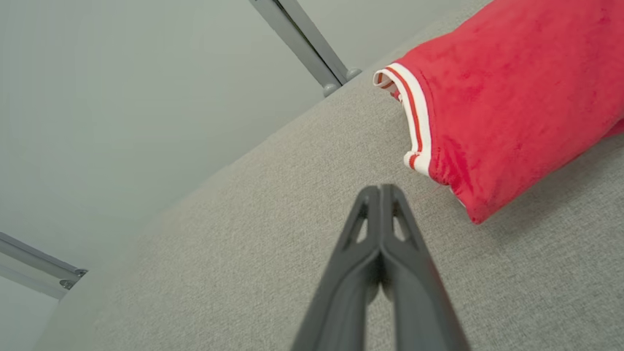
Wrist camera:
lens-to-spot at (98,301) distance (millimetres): 545
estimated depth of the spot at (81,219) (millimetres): 1103
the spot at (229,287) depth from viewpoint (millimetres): 349
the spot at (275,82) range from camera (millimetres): 851
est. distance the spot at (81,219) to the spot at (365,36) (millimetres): 930
